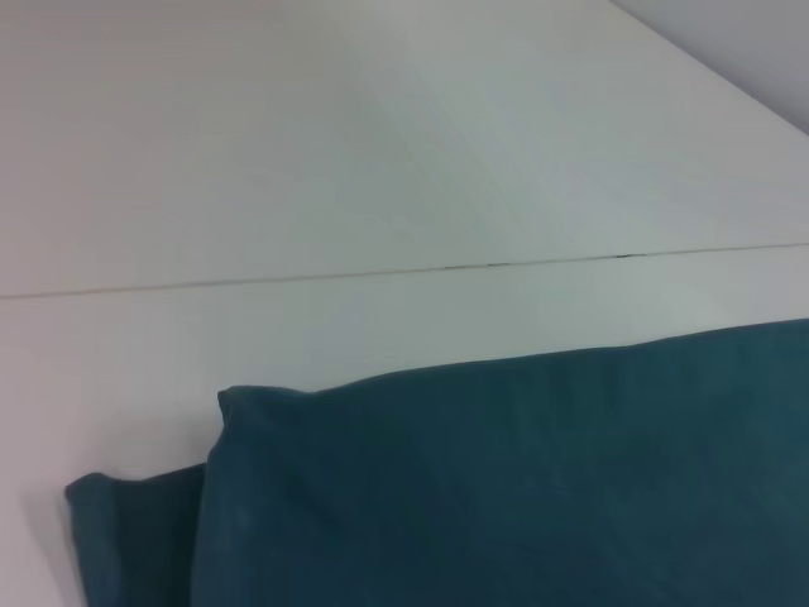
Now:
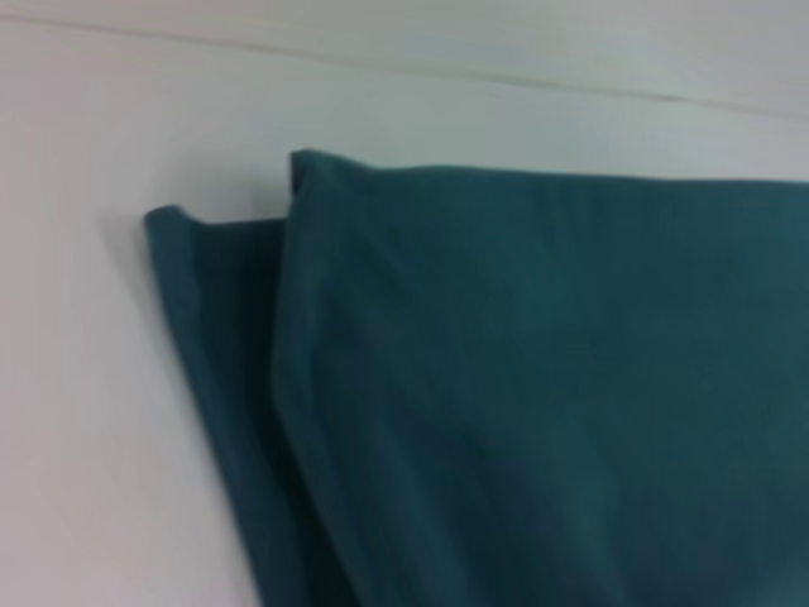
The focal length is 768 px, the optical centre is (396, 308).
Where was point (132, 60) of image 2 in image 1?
[67, 321]
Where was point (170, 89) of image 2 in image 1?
[105, 344]
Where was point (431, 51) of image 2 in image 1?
[376, 256]
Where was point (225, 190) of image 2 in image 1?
[160, 440]
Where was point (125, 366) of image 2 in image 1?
out of view
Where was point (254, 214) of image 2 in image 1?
[191, 460]
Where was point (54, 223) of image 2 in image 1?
out of view
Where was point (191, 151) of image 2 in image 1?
[125, 404]
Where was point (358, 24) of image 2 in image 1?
[300, 244]
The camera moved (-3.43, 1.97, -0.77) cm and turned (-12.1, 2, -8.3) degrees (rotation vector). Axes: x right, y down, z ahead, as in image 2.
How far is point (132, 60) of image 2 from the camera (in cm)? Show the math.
Same point in image 1: (67, 321)
Lens distortion: small
Without the rotation = (67, 321) rotated by (12.1, -2, 8.3) degrees = (39, 104)
Disparity in x = 39 - 132 = -93 px
Pixels from centre = 39 - 396 = -357 px
Depth = (focal length * move right - pixels from centre * move ahead) / disparity = (768 * (-3.43) - (-357) * (-0.77)) / (-93) = (-2634.24 - 274.89) / (-93) = -2909.13 / (-93) = 31.3 cm
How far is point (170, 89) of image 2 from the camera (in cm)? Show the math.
Same point in image 1: (105, 344)
Lens distortion: small
Without the rotation = (105, 344) rotated by (12.1, -2, 8.3) degrees = (78, 134)
Disparity in x = 78 - 170 = -92 px
Pixels from centre = 78 - 396 = -318 px
Depth = (focal length * move right - pixels from centre * move ahead) / disparity = (768 * (-3.43) - (-318) * (-0.77)) / (-92) = (-2634.24 - 244.86) / (-92) = -2879.1 / (-92) = 31.3 cm
